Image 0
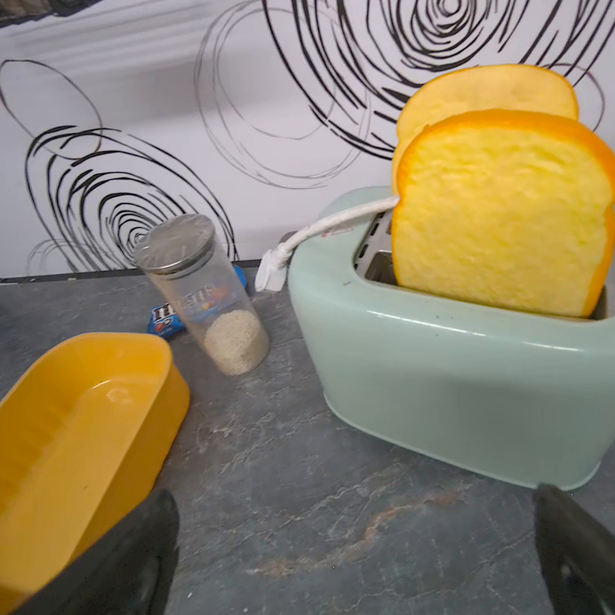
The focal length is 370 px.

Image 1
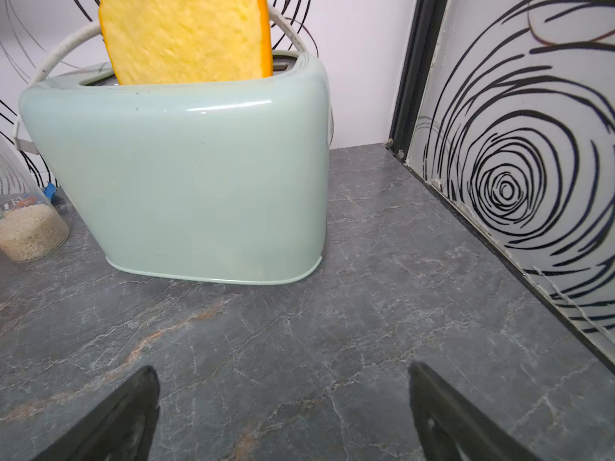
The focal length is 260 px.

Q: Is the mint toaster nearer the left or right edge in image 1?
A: Left
